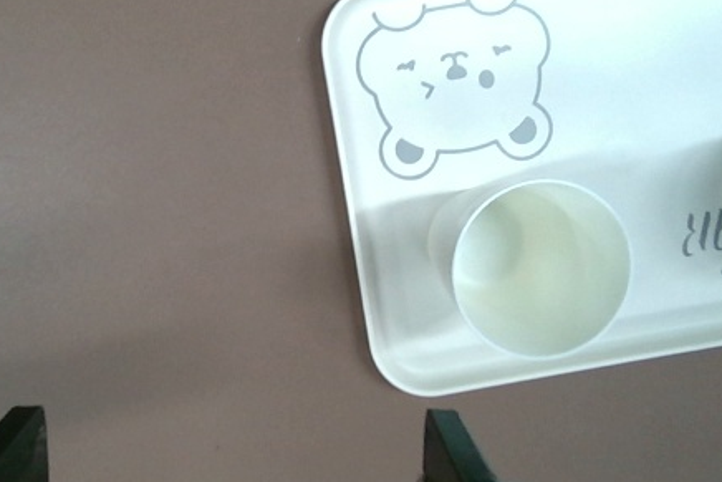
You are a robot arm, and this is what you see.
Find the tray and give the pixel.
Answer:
[668, 28]
